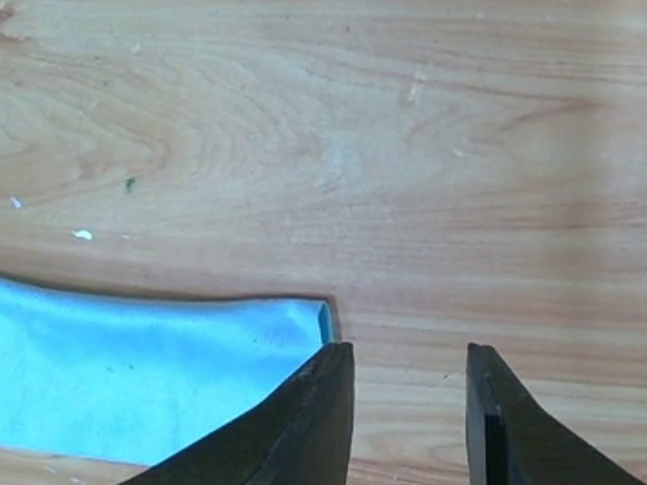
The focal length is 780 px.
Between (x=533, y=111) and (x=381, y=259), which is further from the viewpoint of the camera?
(x=381, y=259)

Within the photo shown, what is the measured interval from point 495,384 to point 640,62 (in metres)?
0.126

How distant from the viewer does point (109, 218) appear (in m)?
0.268

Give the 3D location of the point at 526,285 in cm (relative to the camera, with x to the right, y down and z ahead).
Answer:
(6.1, 1.3, 22.5)

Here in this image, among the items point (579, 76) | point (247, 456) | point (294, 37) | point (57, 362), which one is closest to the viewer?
point (247, 456)

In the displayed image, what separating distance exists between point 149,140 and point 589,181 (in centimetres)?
13.7

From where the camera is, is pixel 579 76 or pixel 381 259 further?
pixel 381 259

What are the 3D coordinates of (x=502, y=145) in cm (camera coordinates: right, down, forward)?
(5.2, -2.8, 21.8)

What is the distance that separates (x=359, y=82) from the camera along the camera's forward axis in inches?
9.01

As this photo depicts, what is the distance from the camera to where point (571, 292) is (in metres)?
0.221

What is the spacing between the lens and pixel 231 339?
0.841 ft

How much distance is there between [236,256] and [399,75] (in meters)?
0.078

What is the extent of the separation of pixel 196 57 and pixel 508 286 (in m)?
0.117

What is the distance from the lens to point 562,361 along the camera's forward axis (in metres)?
0.227

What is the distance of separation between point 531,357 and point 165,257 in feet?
0.401

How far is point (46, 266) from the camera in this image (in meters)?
0.281

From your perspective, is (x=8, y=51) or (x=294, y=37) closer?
(x=294, y=37)

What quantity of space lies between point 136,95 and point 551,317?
14.5 centimetres

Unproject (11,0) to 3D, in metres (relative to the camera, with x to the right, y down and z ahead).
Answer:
(-0.096, -0.076, 0.261)

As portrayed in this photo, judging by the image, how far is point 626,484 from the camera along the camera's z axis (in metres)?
0.077

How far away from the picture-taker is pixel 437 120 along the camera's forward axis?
0.223 meters

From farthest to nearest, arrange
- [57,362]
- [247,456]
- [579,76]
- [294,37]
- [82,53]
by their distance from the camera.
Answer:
1. [57,362]
2. [82,53]
3. [294,37]
4. [579,76]
5. [247,456]

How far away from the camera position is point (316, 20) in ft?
0.751
